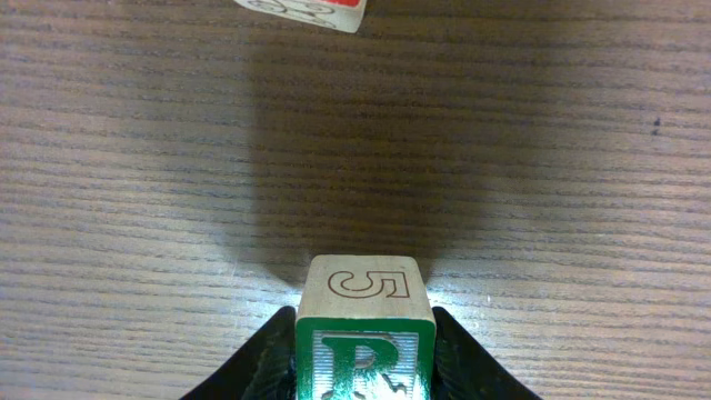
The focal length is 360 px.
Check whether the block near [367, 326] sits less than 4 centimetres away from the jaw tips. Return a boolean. True
